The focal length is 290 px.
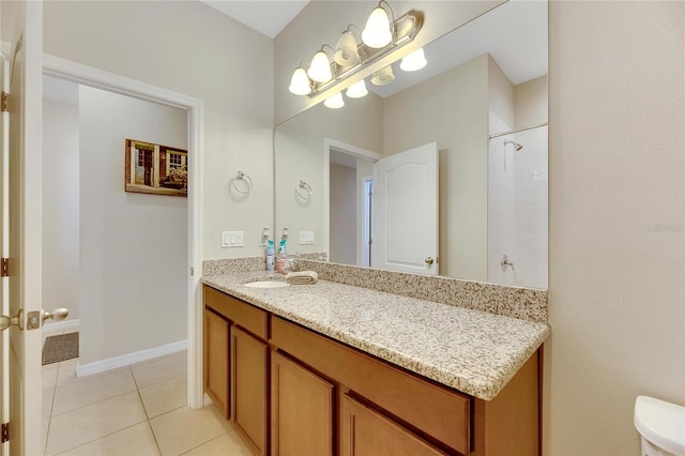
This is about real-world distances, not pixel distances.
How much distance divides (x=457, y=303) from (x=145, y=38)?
2238mm

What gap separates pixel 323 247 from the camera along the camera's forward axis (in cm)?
198

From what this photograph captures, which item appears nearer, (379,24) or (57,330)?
(379,24)

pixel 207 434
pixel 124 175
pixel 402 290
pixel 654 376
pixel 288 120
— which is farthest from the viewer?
pixel 124 175

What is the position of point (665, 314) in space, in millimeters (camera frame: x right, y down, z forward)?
(831, 222, 750)

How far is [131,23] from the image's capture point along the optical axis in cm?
167

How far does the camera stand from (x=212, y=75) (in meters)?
1.97

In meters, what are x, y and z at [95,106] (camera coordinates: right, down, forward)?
(-2.04, -1.00, 2.41)

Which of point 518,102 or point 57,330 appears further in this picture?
point 57,330

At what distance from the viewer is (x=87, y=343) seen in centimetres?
232

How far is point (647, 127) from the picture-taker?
2.54ft

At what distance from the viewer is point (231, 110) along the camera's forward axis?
2.04 m

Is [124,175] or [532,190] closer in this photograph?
[532,190]

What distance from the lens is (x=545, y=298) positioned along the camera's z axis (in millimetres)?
944

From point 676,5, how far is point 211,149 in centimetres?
210

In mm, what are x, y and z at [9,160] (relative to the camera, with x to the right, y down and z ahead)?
(-1192, -243, 1041)

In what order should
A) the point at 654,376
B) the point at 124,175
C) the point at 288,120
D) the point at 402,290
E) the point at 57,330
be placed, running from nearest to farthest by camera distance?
the point at 654,376 → the point at 402,290 → the point at 288,120 → the point at 124,175 → the point at 57,330

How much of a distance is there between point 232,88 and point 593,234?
2.18m

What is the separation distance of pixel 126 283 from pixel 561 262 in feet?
10.1

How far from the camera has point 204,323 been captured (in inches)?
74.4

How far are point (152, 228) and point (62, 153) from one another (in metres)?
1.82

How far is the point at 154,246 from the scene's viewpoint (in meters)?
2.71

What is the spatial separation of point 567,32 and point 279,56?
1892mm
